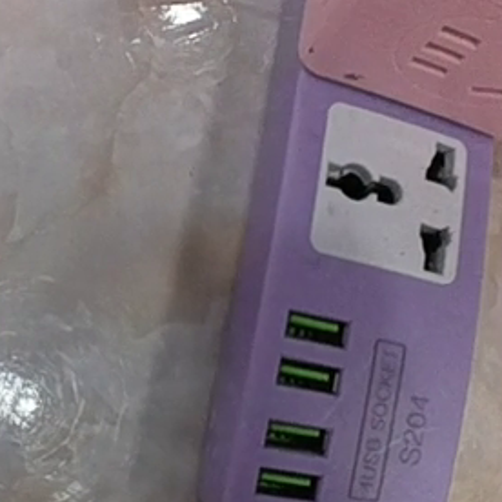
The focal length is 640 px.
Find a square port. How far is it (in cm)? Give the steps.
Location: (286, 486)
Endpoints: (259, 481), (317, 489)
Size in pixels = sqrt((317 - 259)**2 + (489 - 481)**2) = 59 px
True size ~ 1.2 cm
Depth = focal length * true size / size in pixels = 640 * 1.2 / 59 = 13.0 cm
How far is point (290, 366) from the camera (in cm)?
12.6
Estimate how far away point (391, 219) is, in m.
0.13
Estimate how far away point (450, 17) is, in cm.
9.4
